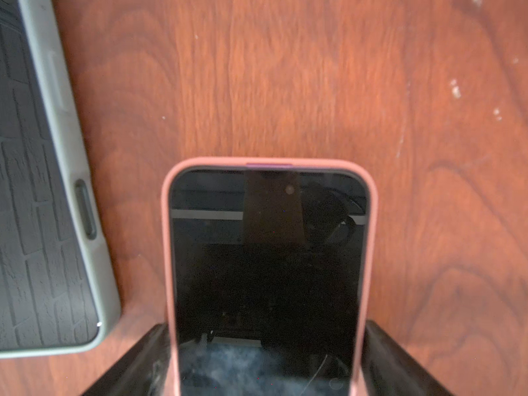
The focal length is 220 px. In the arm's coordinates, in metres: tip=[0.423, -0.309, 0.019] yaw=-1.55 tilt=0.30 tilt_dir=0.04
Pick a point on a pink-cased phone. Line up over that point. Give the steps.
Pink-cased phone: at (223, 162)
Where the gripper would land: (266, 328)
Error right in the picture: about -0.014 m
Error up in the picture: about 0.065 m
Picture right, in the arm's axes = (cos(yaw), sin(yaw)) = (cos(-1.55), sin(-1.55)) = (0.021, -1.000)
Picture up, in the arm's axes = (-sin(yaw), cos(yaw)) = (1.000, 0.021)
Move = error right * picture right + error up * picture up = -0.014 * (0.021, -1.000) + 0.065 * (1.000, 0.021) = (0.065, 0.015) m
New position = tip + move = (0.423, -0.309) + (0.065, 0.015) = (0.488, -0.294) m
Distance to move = sqrt(0.065^2 + 0.015^2) = 0.067 m
Lined up before the move (within 0.02 m)? 0.067 >= 0.02, so no
